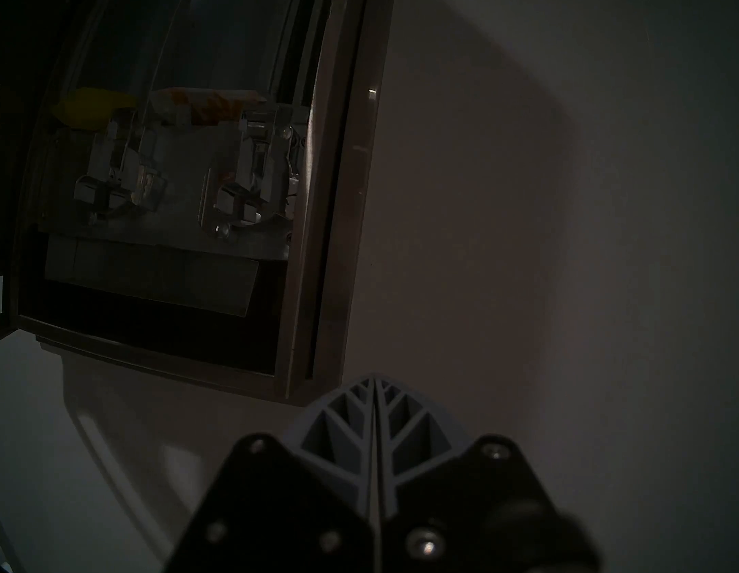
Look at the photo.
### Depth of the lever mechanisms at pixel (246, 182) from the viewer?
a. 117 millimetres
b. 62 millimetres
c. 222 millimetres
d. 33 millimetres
c. 222 millimetres

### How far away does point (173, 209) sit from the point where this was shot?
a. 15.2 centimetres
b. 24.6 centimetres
b. 24.6 centimetres

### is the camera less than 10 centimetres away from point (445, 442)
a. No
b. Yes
b. Yes

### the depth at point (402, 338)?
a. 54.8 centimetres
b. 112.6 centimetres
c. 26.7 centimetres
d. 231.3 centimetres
c. 26.7 centimetres

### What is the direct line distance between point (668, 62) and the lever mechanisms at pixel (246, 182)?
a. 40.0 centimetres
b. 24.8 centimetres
a. 40.0 centimetres

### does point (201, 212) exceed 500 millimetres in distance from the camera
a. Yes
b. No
b. No

